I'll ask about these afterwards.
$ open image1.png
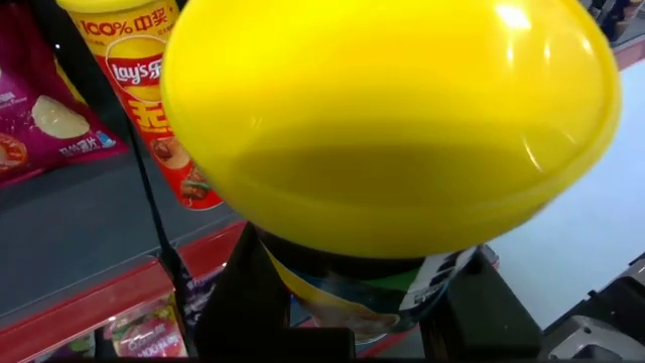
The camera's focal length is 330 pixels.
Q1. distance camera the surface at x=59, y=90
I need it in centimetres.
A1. 35.6 cm.

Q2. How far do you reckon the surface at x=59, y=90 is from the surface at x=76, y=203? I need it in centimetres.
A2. It comes to 12.7 cm.

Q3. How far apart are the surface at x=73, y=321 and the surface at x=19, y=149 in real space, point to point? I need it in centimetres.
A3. Straight line: 20.0 cm.

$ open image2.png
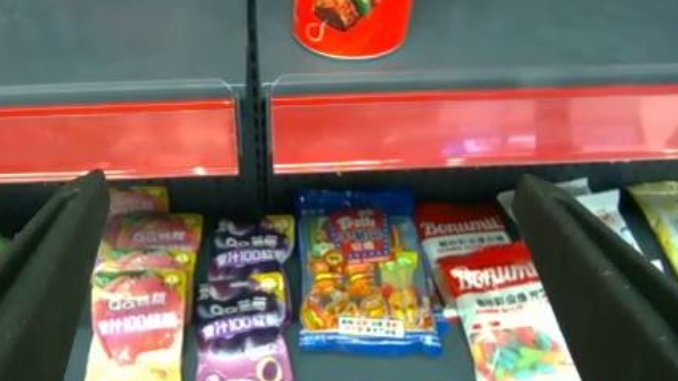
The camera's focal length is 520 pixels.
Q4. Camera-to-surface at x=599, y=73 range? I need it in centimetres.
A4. It's about 27.7 cm away.

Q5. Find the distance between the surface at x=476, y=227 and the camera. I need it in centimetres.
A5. Close to 72.5 cm.

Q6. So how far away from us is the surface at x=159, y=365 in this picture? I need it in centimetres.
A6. 54.8 cm.

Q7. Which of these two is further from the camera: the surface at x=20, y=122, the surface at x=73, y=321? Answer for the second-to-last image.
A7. The surface at x=20, y=122 is further away.

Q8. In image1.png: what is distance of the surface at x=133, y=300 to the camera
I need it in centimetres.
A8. Somewhere near 29.8 cm.

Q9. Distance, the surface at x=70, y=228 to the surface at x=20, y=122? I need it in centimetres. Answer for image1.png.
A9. Roughly 12.4 cm in a straight line.

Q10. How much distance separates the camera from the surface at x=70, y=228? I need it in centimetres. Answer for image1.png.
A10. It's about 32.7 cm away.

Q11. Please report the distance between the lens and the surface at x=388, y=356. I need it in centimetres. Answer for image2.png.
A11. Estimated at 59.4 cm.

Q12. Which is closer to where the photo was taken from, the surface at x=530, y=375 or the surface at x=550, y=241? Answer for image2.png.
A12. The surface at x=550, y=241 is closest.

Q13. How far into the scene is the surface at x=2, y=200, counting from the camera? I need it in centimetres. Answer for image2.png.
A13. 65.7 cm.

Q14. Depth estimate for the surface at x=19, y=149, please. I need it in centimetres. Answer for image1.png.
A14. Approximately 34.5 cm.

